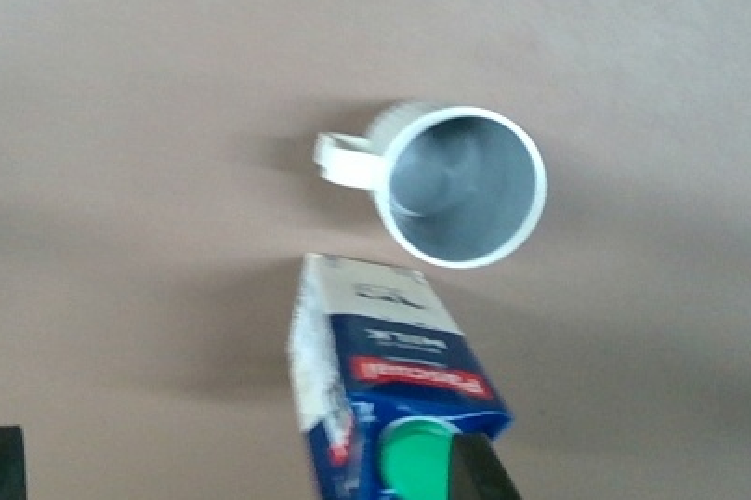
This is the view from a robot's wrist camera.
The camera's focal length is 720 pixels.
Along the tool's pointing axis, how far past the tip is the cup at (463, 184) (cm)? 29.1
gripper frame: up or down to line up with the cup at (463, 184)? up
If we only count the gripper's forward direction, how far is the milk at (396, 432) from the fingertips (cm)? 11.7
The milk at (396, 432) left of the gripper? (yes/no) no
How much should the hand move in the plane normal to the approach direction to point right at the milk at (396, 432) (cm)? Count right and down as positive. 5.5, 4.0
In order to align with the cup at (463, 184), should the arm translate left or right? right
